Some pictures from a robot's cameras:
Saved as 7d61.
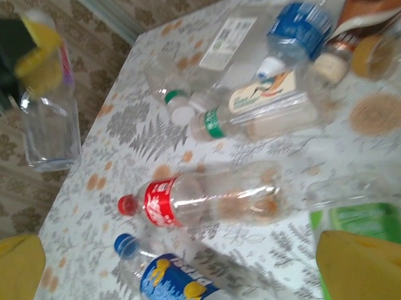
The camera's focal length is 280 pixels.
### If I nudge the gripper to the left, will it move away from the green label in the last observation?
yes

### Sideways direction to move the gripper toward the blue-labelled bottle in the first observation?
left

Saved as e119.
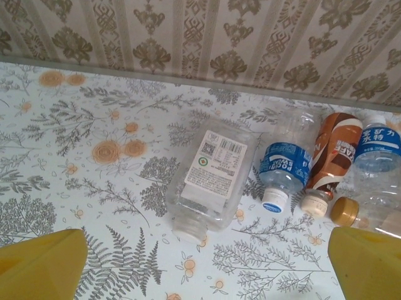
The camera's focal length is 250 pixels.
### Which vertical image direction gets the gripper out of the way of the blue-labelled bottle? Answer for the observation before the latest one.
up

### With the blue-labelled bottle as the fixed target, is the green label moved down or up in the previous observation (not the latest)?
down

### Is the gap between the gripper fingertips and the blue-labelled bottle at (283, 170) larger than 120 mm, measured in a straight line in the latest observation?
yes

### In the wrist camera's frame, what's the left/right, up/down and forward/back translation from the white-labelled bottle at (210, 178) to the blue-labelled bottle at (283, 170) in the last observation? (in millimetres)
95 right, 9 up, 7 forward

